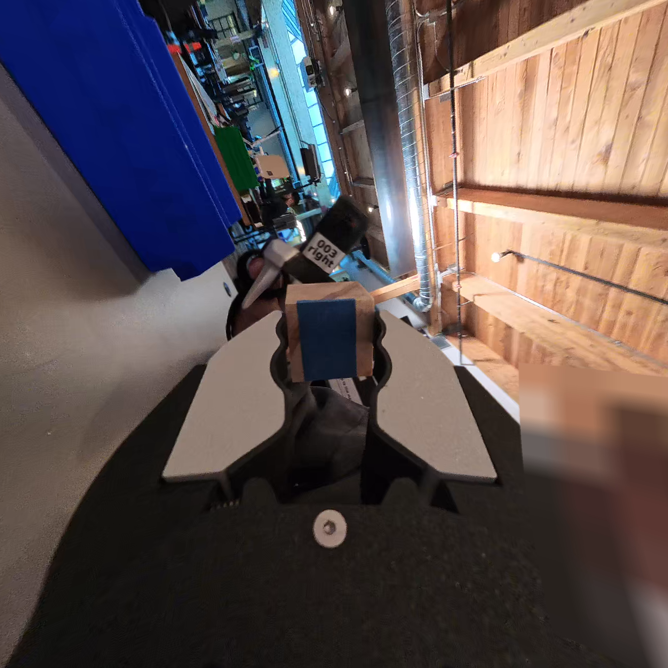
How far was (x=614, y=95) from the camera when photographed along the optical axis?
2.026 m

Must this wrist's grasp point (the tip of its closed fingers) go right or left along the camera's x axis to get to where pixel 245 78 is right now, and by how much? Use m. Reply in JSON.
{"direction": "left", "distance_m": 0.905}

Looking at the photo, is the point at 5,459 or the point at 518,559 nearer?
the point at 518,559

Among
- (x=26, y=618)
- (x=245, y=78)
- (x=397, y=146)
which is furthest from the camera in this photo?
(x=397, y=146)

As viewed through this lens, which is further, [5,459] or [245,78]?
[245,78]

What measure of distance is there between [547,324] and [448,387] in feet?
12.600

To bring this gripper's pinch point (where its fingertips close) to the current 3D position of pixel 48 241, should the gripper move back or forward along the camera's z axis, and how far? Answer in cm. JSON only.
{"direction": "forward", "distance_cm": 5.5}

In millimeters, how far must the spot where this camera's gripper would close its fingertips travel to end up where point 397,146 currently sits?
4589

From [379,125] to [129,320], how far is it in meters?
4.490

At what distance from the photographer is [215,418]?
74mm

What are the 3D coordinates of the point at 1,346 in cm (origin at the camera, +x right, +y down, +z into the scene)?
(-17.3, 0.7, 14.6)

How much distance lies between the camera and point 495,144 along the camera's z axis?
3142 mm

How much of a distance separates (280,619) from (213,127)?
1.919 meters

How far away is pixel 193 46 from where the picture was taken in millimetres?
3846

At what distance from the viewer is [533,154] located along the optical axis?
276.5cm

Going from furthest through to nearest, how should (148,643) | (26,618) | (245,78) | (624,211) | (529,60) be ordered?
(245,78), (529,60), (624,211), (26,618), (148,643)

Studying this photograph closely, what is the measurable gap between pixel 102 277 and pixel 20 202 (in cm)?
6.7

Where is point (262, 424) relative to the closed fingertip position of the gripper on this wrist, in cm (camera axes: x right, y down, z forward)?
(-1.7, 3.3, -7.1)

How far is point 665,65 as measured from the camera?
1.738 meters

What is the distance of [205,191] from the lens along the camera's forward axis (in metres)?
0.280

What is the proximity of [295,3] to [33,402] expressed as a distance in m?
7.563

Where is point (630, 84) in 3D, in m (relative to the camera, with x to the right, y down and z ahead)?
(2.035, -1.709, 1.921)

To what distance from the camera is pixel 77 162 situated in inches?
10.09

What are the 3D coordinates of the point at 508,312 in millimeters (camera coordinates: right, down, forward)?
(2154, -260, 3460)

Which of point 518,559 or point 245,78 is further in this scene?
point 245,78

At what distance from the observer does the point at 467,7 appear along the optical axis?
284.9cm

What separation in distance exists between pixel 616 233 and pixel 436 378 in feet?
9.227
